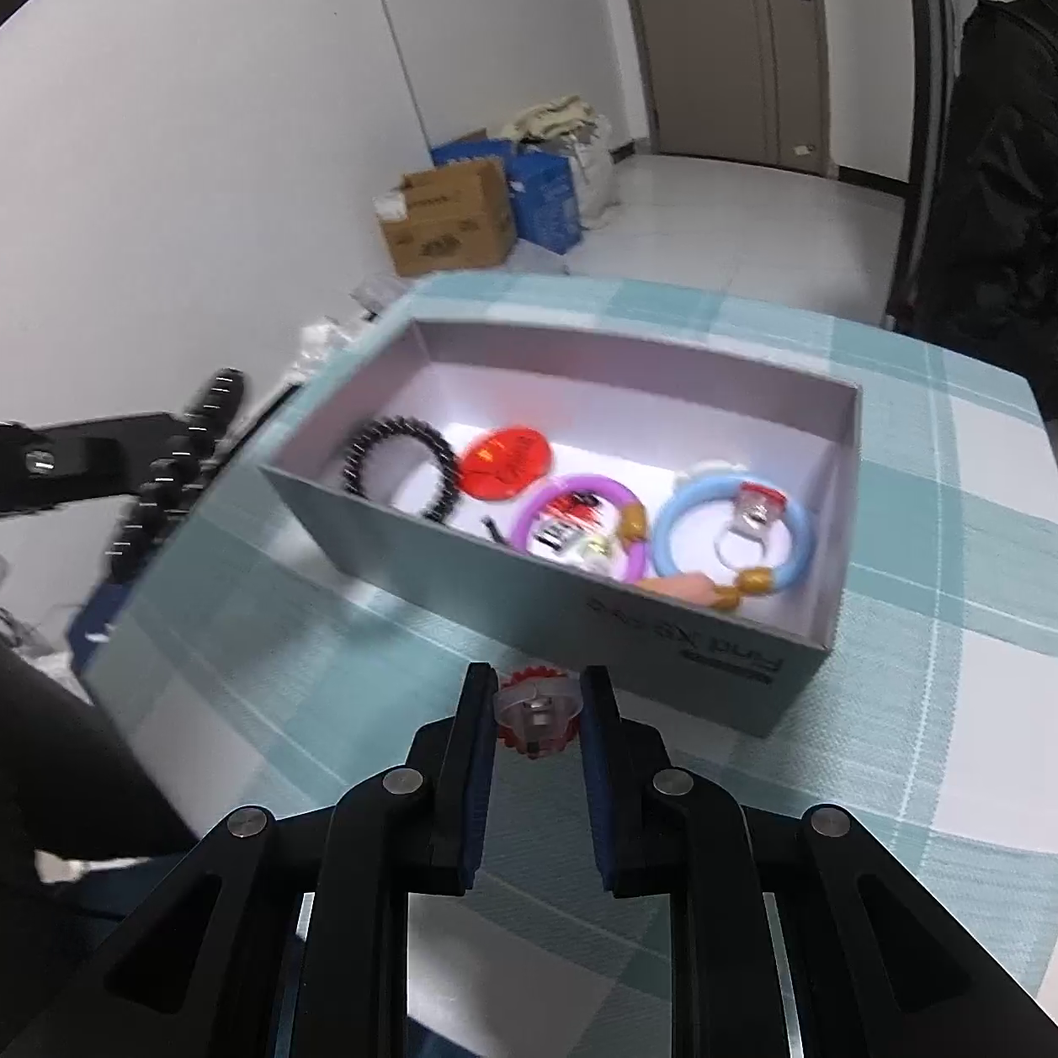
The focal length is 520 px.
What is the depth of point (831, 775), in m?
0.126
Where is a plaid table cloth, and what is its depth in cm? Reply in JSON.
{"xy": [257, 676], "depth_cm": 18.3}
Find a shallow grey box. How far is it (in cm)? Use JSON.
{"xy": [635, 410], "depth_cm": 19.2}
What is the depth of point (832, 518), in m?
0.132
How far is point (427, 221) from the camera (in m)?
0.939
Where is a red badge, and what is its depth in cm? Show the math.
Location: (509, 459)
Opposite edges: (464, 492), (541, 434)
Apparent size = sqrt((541 - 464)^2 + (492 - 434)^2) = 96 px
True size ≈ 4.2 cm
Distance = focal length * true size / apparent size = 520 * 4.2 / 96 = 22.8 cm
